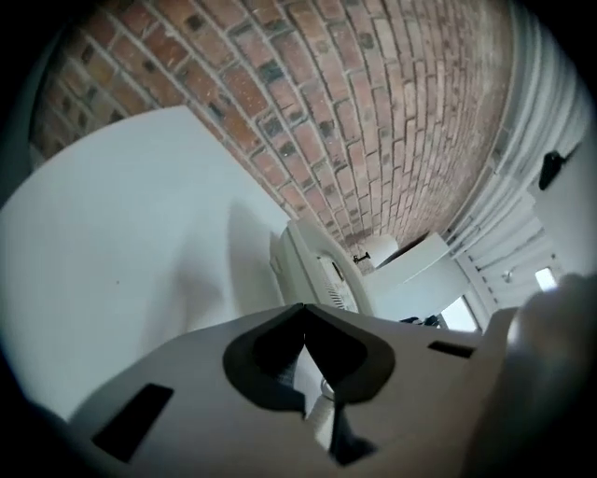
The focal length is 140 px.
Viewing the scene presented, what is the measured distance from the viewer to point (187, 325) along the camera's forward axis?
0.089 metres

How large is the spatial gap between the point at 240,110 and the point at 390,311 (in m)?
1.986

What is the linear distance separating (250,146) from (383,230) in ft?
2.817

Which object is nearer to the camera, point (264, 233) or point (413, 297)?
point (264, 233)

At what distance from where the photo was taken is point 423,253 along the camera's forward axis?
1186 mm

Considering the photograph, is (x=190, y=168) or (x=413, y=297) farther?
(x=413, y=297)

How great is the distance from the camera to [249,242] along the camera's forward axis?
0.216 m

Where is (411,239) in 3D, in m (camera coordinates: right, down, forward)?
(1.146, 0.025, 1.214)

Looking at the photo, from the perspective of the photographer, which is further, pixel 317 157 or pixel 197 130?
pixel 317 157

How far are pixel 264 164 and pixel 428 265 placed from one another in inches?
66.03

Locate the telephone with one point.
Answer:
[313,271]

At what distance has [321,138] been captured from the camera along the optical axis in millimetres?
308

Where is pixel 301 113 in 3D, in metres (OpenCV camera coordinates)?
(0.006, -0.269, 0.249)

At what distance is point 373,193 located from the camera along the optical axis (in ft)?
1.719

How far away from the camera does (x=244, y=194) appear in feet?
0.858

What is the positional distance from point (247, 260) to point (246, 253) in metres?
0.011

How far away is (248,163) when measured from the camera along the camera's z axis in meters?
0.305

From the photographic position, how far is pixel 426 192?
0.641 metres
